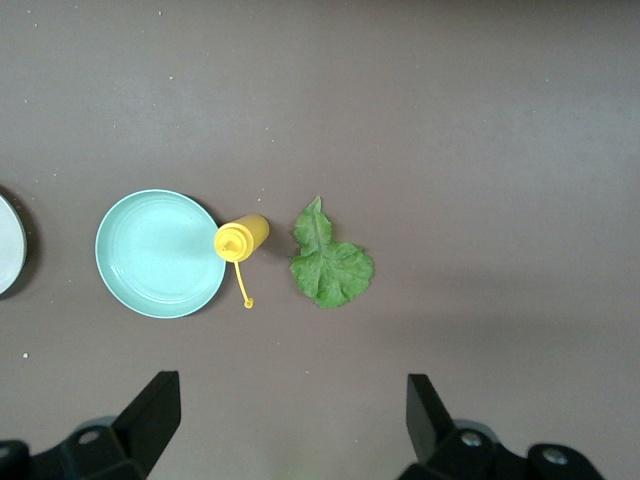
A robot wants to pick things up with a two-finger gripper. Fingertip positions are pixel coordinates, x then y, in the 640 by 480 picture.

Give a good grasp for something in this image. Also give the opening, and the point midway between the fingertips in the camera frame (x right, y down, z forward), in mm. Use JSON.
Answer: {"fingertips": [[201, 237], [272, 248]], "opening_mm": 87, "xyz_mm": [-105, 1, 472]}

